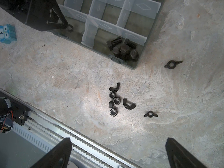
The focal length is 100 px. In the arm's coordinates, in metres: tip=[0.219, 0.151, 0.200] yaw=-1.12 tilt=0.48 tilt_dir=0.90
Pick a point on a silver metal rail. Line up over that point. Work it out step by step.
Silver metal rail: at (59, 123)
Going straight down, the gripper lands at: (134, 102)
Error right in the picture ≈ -0.263 m
Error up in the picture ≈ -0.084 m
Picture right, in the arm's axes = (cos(yaw), sin(yaw)) = (cos(-1.12), sin(-1.12)) = (0.436, -0.900)
Picture up, in the arm's axes = (-sin(yaw), cos(yaw)) = (0.900, 0.436)
Move = error right × picture right + error up × picture up = -0.263 × (0.436, -0.900) + (-0.084) × (0.900, 0.436) = (-0.190, 0.200) m
New position = tip + move = (0.219, 0.151) + (-0.190, 0.200) = (0.029, 0.351) m
Length of the move = √((-0.190)² + 0.200²) = 0.276 m
Lined up already (within 0.02 m)? 0.276 ≥ 0.02, so no
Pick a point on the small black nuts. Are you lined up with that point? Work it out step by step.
Small black nuts: at (115, 101)
Going straight down, the gripper lands at: (134, 102)
Error right in the picture ≈ -0.054 m
Error up in the picture ≈ 0.001 m
Picture right, in the arm's axes = (cos(yaw), sin(yaw)) = (cos(-1.12), sin(-1.12)) = (0.436, -0.900)
Picture up, in the arm's axes = (-sin(yaw), cos(yaw)) = (0.900, 0.436)
Move = error right × picture right + error up × picture up = -0.054 × (0.436, -0.900) + 0.001 × (0.900, 0.436) = (-0.023, 0.049) m
New position = tip + move = (0.219, 0.151) + (-0.023, 0.049) = (0.196, 0.200) m
Length of the move = √((-0.023)² + 0.049²) = 0.054 m
Lined up (within 0.02 m)? 0.054 ≥ 0.02, so no
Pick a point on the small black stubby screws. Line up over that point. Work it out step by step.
Small black stubby screws: at (123, 49)
Going straight down, the gripper lands at: (134, 102)
Error right in the picture ≈ -0.023 m
Error up in the picture ≈ 0.127 m
Picture right, in the arm's axes = (cos(yaw), sin(yaw)) = (cos(-1.12), sin(-1.12)) = (0.436, -0.900)
Picture up, in the arm's axes = (-sin(yaw), cos(yaw)) = (0.900, 0.436)
Move = error right × picture right + error up × picture up = -0.023 × (0.436, -0.900) + 0.127 × (0.900, 0.436) = (0.104, 0.076) m
New position = tip + move = (0.219, 0.151) + (0.104, 0.076) = (0.323, 0.227) m
Length of the move = √(0.104² + 0.076²) = 0.129 m
Lined up already (within 0.02 m)? 0.129 ≥ 0.02, so no
